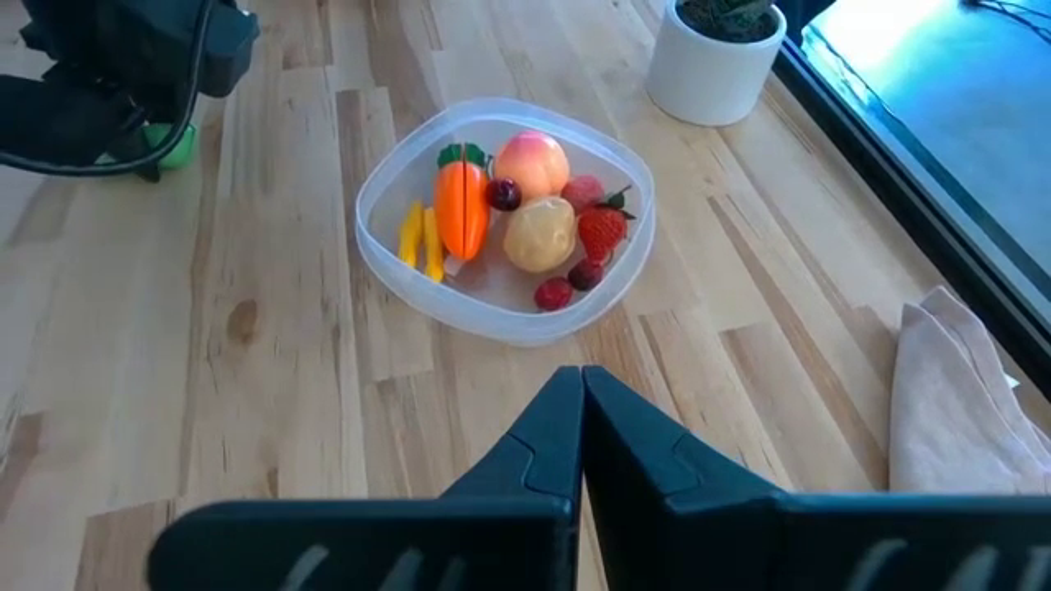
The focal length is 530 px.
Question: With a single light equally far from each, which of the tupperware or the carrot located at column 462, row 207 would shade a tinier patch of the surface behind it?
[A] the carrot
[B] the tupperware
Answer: A

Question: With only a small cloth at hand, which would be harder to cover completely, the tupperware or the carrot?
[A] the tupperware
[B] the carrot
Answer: A

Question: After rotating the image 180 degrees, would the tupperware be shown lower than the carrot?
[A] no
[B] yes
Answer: A

